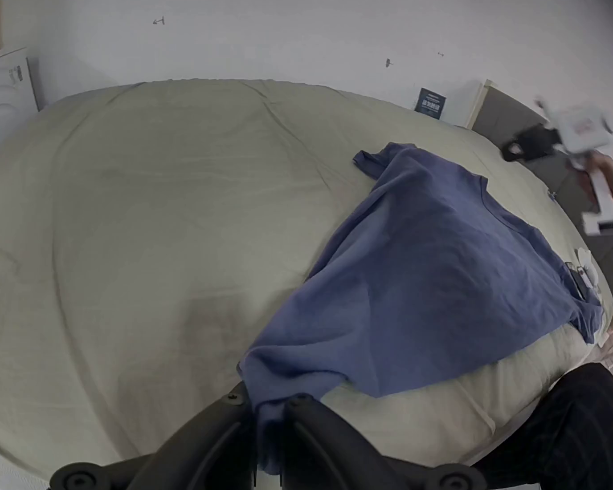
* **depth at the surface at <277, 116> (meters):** 0.489
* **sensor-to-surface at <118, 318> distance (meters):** 0.151
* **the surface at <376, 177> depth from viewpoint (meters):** 0.371
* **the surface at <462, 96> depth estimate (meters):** 1.105
